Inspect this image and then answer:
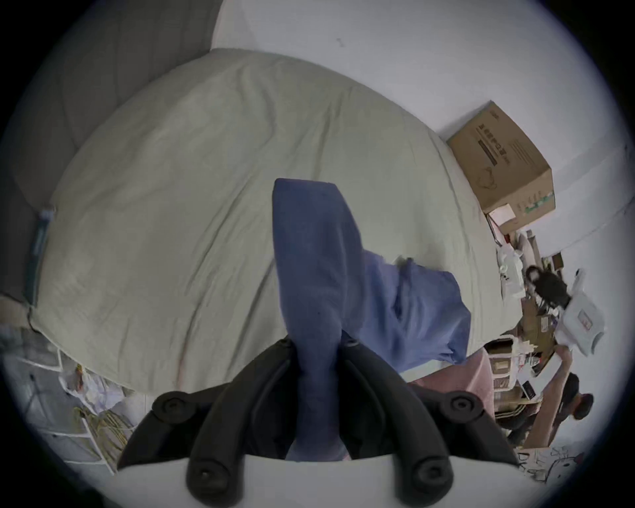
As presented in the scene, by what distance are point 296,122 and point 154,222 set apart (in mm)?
325

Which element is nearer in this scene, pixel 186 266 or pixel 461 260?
pixel 186 266

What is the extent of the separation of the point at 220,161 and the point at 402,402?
31.8cm

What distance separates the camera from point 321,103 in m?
0.410

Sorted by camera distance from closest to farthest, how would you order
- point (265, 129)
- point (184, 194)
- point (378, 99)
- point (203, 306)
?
point (203, 306)
point (184, 194)
point (265, 129)
point (378, 99)

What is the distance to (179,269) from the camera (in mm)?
172

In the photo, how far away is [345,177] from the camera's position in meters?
0.319

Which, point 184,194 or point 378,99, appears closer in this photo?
point 184,194

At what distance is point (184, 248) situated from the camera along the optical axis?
18.1 cm

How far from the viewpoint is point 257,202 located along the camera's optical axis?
0.775 feet

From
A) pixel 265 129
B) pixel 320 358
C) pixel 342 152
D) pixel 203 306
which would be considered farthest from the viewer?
pixel 342 152

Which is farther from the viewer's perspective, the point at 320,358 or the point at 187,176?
the point at 187,176

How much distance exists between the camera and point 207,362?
0.153 metres

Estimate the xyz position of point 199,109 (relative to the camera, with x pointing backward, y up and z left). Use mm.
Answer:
(-252, 290, 236)

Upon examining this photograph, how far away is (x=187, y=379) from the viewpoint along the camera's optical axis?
0.136 meters

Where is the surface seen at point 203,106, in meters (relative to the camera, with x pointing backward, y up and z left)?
(-0.259, 0.305, 0.235)

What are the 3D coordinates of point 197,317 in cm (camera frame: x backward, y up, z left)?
(-16.5, -6.6, 12.6)

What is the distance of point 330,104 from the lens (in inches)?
16.68

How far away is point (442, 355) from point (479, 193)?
0.950 m

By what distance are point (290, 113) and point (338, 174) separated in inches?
7.73

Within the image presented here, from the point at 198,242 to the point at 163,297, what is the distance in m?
0.075

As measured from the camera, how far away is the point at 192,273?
0.178 meters

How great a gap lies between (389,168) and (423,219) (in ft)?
0.473
